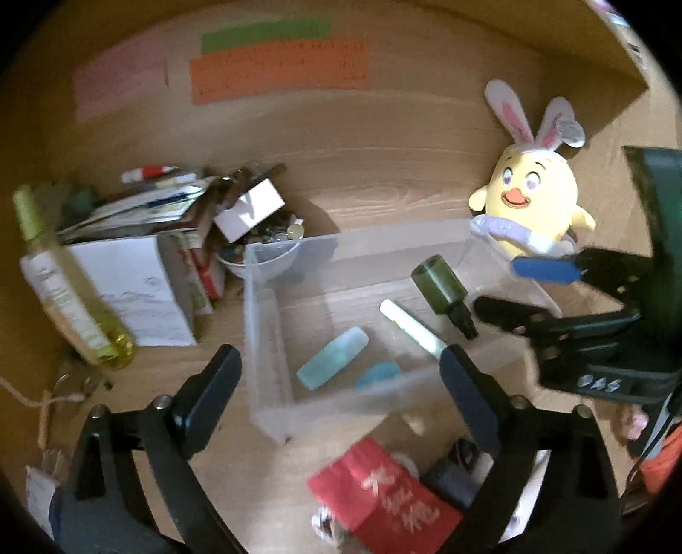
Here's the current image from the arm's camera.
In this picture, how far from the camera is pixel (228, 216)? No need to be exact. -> approximately 250 mm
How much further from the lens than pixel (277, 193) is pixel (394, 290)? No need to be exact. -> approximately 48 mm
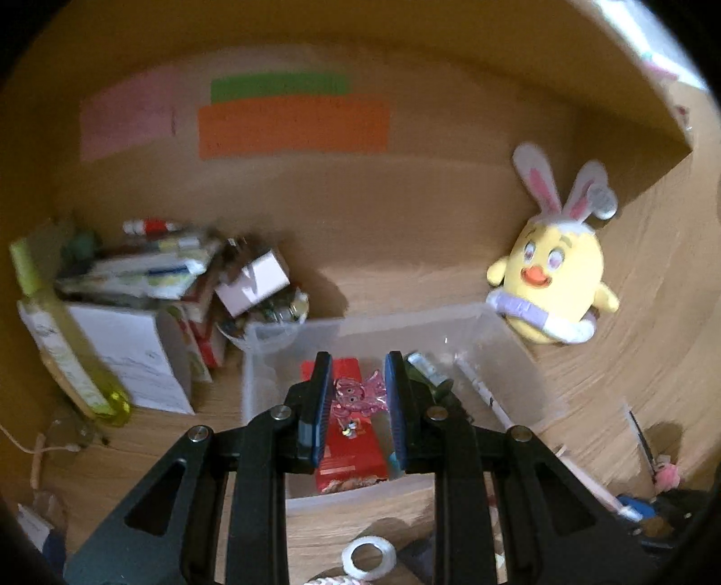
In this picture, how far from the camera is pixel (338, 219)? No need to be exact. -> approximately 322 mm
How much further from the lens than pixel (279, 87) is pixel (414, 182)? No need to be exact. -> approximately 95 mm
